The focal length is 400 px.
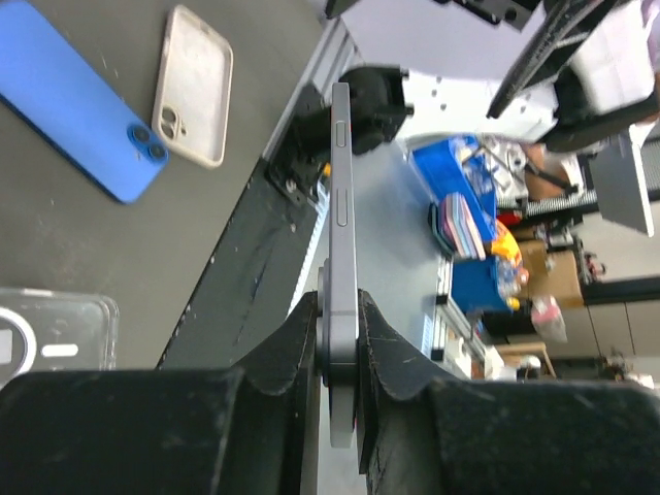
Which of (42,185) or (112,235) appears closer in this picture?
(42,185)

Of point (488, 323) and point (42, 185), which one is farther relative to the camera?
point (488, 323)

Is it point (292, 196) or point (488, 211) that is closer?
point (292, 196)

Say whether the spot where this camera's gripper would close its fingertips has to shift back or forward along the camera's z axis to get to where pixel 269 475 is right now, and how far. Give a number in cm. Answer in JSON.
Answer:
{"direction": "back", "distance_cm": 9.1}

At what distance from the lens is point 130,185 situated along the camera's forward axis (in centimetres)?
32.4

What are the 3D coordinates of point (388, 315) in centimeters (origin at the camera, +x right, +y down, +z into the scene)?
(8.8, 11.1, 66.8)

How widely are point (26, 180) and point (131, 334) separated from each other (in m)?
0.130

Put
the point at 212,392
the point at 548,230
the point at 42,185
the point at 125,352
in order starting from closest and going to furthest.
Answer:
the point at 212,392 → the point at 42,185 → the point at 125,352 → the point at 548,230

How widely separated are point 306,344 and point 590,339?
16.862ft

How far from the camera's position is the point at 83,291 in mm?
286

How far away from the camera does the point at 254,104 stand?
47.9cm

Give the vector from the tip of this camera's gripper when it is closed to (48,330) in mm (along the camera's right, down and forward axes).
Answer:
(-191, 36, 115)

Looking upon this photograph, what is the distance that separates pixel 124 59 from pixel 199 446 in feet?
1.310

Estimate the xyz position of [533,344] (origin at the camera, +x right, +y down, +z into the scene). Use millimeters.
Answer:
(1914, 933, 3862)

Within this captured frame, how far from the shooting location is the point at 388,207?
0.742 meters

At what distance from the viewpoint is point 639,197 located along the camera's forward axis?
86.9 centimetres

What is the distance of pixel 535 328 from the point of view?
4141 mm

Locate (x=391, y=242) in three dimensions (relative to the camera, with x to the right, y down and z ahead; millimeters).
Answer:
(101, -10, 729)

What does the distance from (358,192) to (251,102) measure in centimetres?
24.3

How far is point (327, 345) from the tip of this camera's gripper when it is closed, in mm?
51

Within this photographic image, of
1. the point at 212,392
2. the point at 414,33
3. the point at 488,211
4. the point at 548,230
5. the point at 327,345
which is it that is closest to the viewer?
the point at 212,392

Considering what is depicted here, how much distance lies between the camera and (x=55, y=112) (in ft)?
0.936

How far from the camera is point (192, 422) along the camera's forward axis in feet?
0.105

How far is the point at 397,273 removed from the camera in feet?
2.383

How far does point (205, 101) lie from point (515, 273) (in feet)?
10.208

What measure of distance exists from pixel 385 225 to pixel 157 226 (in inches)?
17.58

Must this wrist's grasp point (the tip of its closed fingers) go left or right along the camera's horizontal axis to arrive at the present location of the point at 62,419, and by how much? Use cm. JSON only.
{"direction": "left", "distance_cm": 2.3}
